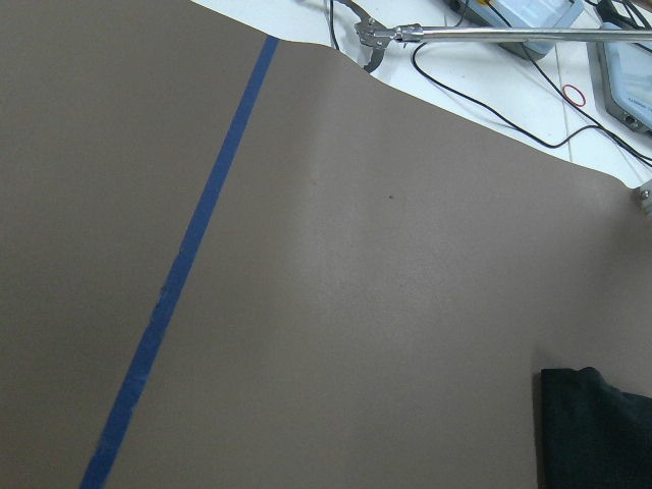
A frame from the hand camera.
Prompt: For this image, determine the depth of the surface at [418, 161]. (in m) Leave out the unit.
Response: 0.378

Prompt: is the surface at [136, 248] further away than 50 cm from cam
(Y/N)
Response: N

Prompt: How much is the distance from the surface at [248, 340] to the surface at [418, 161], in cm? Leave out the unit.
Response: 20.3

